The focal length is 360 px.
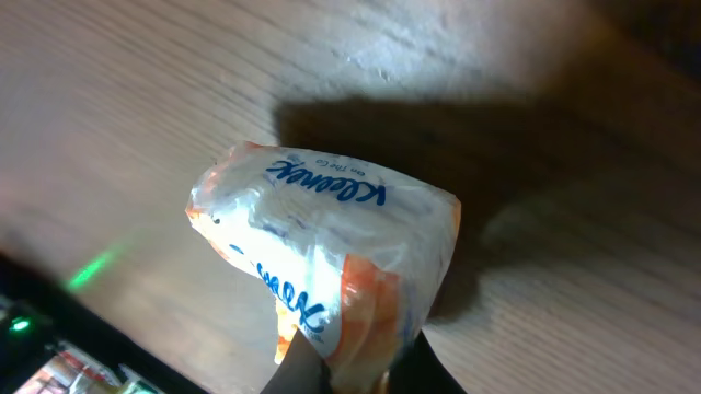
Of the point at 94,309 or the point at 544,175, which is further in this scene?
the point at 94,309

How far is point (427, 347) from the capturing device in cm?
6.6

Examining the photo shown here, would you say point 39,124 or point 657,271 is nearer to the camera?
point 657,271

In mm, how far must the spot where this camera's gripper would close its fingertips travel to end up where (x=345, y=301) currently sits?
36

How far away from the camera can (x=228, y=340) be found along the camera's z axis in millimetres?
207

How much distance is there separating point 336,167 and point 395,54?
0.027 m

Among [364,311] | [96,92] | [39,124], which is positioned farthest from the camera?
[39,124]

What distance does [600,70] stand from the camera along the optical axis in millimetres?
52

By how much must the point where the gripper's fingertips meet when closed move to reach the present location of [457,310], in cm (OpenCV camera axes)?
(3.1, -0.3, 0.5)

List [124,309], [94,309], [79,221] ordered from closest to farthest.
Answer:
[79,221] < [124,309] < [94,309]

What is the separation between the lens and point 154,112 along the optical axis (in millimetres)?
105

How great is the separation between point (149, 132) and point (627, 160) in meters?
0.123

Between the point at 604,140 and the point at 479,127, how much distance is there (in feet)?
0.064

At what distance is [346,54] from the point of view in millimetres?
68

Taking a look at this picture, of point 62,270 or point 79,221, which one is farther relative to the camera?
point 62,270

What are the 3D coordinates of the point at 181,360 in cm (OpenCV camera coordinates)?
(-14.1, 14.0, 29.9)

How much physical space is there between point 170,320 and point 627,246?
0.250 metres

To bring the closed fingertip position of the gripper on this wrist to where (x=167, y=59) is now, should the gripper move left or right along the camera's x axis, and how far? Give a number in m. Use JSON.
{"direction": "left", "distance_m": 0.045}

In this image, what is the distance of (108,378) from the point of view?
36.0 cm

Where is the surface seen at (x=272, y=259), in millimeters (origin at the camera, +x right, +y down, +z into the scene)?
(-15, 13, 72)

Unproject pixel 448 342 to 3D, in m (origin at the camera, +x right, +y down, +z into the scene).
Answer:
(0.032, 0.046, 0.110)

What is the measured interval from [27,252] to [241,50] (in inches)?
13.57

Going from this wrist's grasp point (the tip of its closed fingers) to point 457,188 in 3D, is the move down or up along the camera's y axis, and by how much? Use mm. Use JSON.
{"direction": "up", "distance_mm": 36}

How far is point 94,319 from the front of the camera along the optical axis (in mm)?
352

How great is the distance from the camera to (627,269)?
0.069 m

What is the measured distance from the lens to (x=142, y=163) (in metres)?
0.126

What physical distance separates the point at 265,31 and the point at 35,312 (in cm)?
44.9
